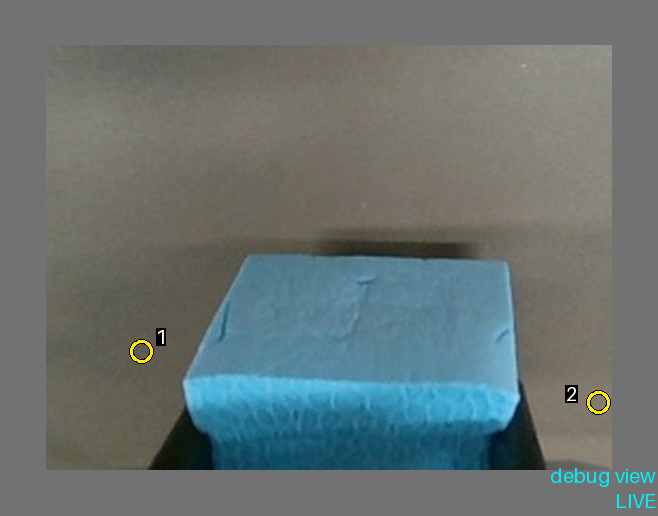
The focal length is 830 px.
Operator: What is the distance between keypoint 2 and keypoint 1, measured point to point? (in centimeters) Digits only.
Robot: 11.6
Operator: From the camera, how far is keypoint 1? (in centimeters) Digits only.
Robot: 22.0
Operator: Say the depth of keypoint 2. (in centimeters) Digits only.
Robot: 21.0
